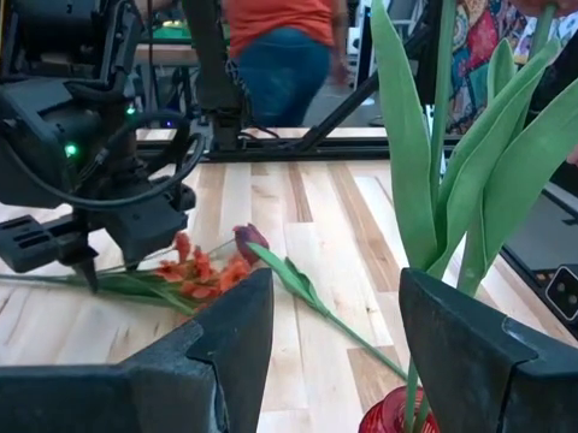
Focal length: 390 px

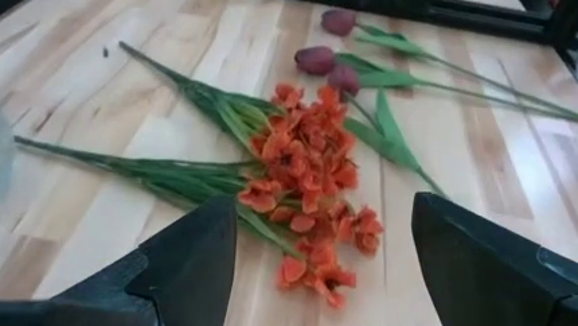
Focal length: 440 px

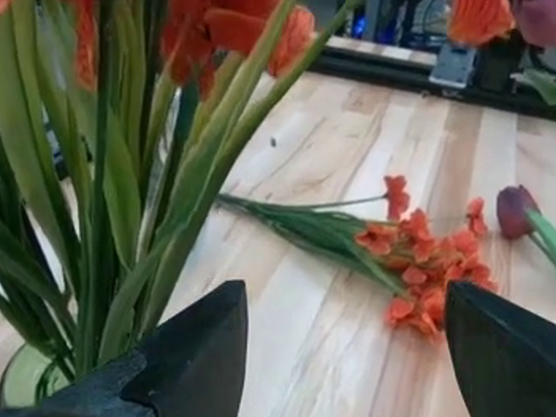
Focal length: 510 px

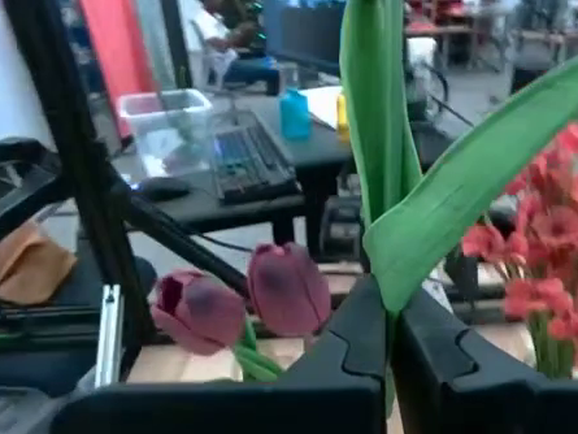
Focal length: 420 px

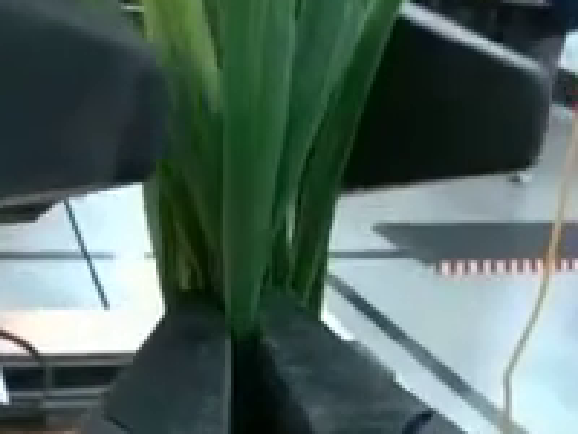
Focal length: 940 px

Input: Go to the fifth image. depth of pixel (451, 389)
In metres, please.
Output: about 2.836 metres
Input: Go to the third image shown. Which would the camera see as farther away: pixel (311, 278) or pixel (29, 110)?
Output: pixel (311, 278)
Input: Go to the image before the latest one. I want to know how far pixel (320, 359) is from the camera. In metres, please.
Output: about 0.063 metres
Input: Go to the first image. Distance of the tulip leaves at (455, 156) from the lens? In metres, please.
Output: about 0.137 metres
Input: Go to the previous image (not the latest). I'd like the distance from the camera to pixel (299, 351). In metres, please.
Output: about 0.578 metres
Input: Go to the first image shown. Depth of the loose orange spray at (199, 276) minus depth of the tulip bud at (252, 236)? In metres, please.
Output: about -0.061 metres
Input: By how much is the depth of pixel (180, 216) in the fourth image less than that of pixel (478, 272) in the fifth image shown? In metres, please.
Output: 2.910 metres
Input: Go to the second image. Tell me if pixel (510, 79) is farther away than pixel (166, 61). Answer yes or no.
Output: yes
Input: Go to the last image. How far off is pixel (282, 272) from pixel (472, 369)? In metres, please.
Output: about 2.951 metres
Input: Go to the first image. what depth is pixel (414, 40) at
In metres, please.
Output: about 0.651 metres
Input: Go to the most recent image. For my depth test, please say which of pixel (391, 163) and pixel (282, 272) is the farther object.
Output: pixel (391, 163)
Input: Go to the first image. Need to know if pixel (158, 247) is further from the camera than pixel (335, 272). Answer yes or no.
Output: no
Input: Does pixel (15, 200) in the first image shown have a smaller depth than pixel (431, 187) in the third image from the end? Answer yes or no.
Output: yes
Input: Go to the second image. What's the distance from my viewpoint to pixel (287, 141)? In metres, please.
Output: about 0.311 metres
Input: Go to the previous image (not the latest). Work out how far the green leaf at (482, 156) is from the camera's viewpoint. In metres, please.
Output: about 0.085 metres
